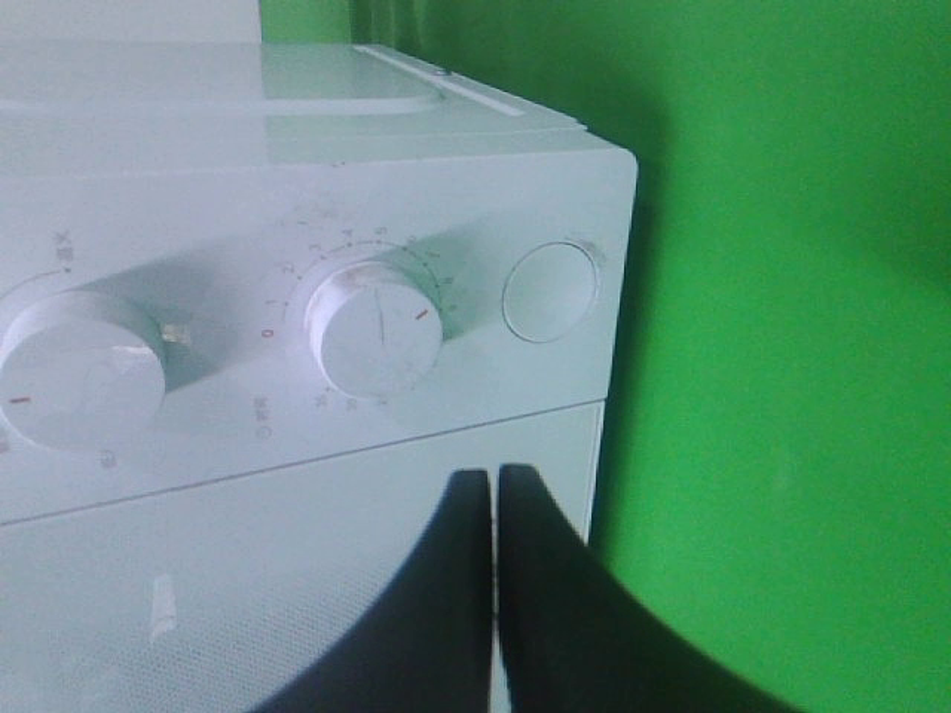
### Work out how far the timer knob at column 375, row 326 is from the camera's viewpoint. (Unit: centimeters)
About 20 centimeters from the camera.

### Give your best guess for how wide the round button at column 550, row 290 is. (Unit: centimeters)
Roughly 4 centimeters.

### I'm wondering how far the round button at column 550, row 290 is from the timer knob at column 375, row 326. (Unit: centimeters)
That's roughly 7 centimeters.

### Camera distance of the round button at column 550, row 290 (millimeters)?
About 242 millimeters.

